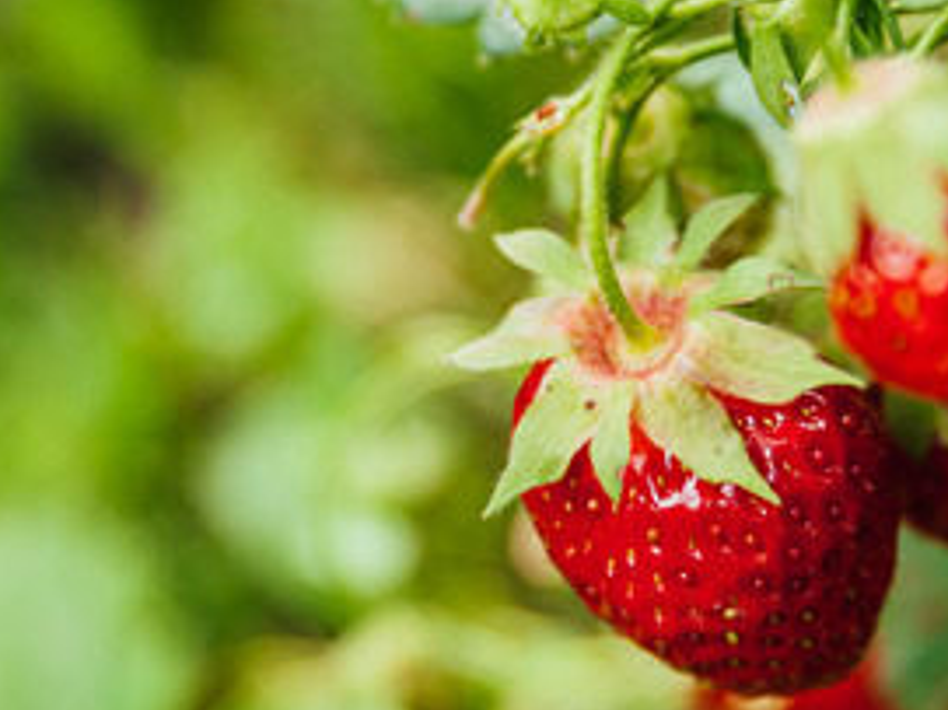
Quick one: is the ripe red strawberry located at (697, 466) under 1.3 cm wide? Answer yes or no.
no
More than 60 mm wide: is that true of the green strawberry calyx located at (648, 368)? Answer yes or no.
no
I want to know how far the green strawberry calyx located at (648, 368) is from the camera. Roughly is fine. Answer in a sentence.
The range from the camera to the green strawberry calyx located at (648, 368) is 21 cm.
